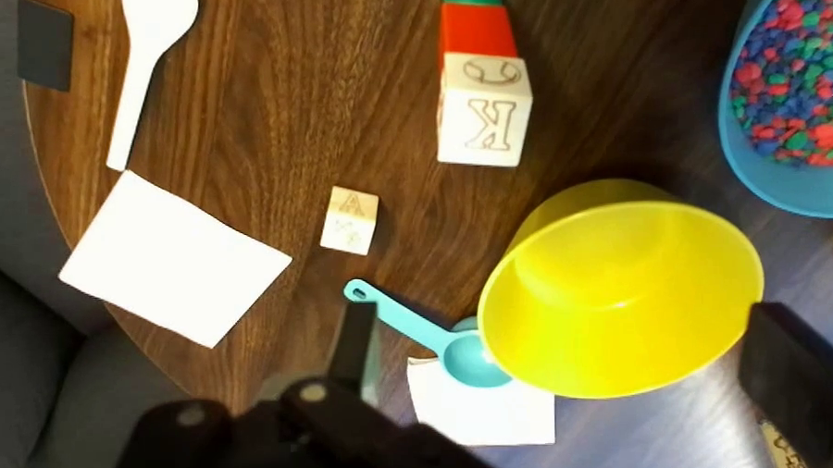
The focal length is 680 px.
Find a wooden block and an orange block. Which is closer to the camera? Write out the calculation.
Wooden block: at (350, 221), depth: about 44.0 cm
Orange block: at (474, 24), depth: about 27.8 cm
Depths: 27.8 < 44.0
Closer: orange block
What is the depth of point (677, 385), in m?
0.595
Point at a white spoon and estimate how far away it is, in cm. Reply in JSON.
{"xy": [161, 4], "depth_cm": 35.3}
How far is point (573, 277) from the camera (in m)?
0.484
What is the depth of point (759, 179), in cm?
36.7
